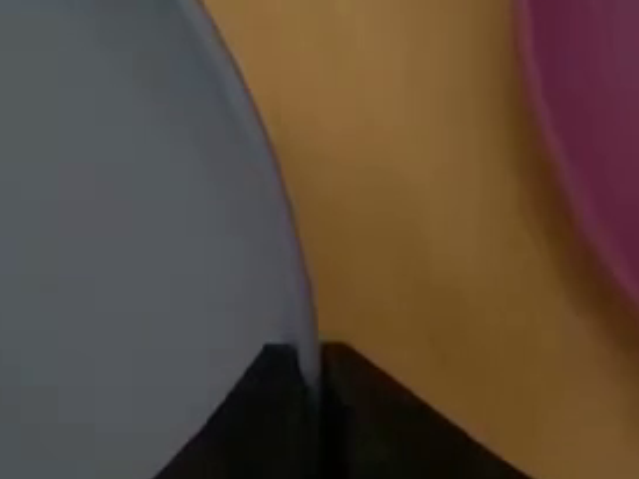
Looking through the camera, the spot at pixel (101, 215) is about 4.7 inches away.
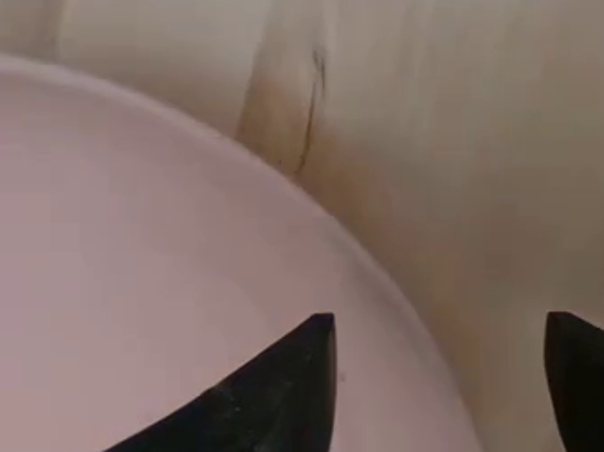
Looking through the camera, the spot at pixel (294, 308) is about 4.7 inches away.
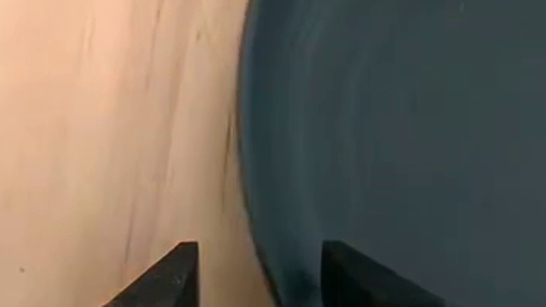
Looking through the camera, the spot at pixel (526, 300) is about 5.2 inches away.
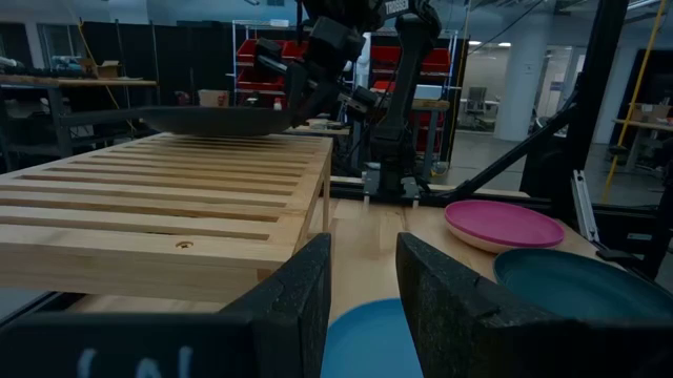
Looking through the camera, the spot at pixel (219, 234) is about 6.4 inches away.
